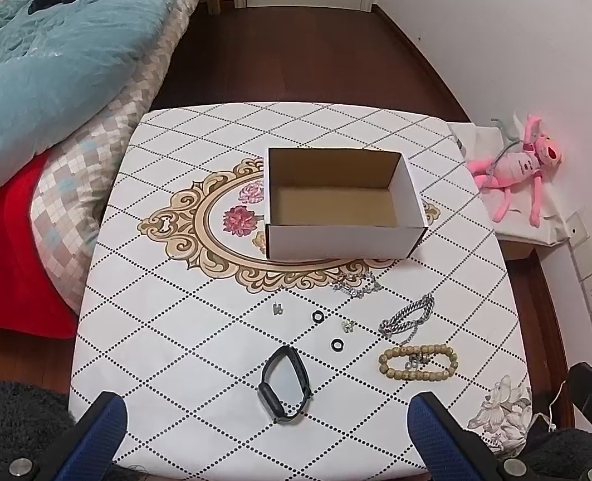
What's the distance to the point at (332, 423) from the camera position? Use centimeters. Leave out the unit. 30.7
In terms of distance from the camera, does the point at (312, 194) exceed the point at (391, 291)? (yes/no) Yes
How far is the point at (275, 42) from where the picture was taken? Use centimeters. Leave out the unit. 161.9
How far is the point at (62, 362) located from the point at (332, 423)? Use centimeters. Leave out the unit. 76.9
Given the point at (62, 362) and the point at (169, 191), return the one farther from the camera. point at (62, 362)
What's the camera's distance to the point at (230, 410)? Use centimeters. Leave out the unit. 30.7
